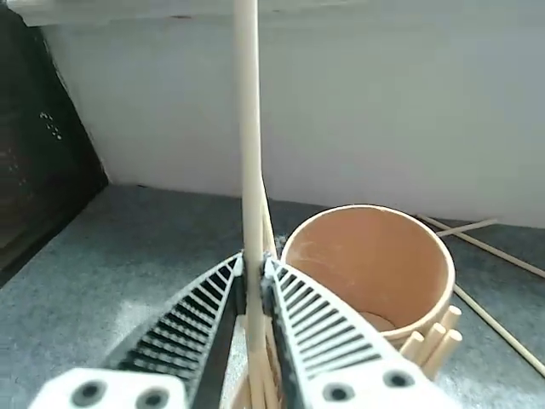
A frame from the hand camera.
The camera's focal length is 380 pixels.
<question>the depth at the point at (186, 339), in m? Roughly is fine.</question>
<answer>Roughly 0.09 metres.</answer>
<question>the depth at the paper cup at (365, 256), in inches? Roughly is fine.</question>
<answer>Roughly 9 inches.</answer>
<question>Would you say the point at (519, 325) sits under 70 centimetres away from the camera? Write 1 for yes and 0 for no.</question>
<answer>1</answer>
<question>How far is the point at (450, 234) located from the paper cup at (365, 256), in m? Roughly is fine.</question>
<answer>Roughly 0.25 metres.</answer>
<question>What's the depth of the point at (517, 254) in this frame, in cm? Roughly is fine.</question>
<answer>Roughly 39 centimetres.</answer>
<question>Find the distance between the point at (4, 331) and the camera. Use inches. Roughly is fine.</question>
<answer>Roughly 16 inches.</answer>
